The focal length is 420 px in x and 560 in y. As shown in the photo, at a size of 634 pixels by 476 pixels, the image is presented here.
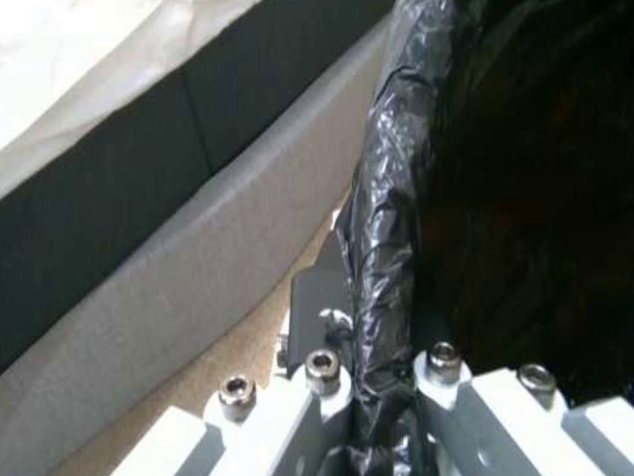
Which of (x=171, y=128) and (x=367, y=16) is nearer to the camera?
(x=171, y=128)

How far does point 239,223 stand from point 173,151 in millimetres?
117

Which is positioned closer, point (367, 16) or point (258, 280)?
point (258, 280)

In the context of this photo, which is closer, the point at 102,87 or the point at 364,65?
the point at 102,87

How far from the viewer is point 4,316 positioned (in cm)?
40.1

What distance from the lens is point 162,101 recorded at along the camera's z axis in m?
0.48

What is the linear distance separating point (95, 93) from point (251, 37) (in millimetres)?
227

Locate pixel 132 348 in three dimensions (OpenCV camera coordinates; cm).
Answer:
(-24.3, 10.8, 53.8)

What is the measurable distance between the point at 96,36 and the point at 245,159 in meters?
0.24

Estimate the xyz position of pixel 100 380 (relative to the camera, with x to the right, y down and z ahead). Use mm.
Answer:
(-281, 139, 528)

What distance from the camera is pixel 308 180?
662 millimetres

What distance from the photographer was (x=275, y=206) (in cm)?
61.8

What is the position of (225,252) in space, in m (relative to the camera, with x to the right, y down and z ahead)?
(-0.127, 0.016, 0.578)

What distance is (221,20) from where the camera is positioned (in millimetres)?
504

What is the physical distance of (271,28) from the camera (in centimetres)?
58.2

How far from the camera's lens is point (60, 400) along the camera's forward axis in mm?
505

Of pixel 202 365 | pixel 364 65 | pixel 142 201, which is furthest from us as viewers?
pixel 364 65

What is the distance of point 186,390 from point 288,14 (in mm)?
419

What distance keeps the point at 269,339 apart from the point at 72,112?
1.106 ft

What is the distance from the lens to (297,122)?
0.63 meters

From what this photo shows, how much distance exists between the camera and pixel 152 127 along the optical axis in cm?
48.0

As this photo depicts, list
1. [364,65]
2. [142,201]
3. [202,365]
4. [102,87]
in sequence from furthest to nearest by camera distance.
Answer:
1. [364,65]
2. [202,365]
3. [142,201]
4. [102,87]

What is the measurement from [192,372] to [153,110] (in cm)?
28.0
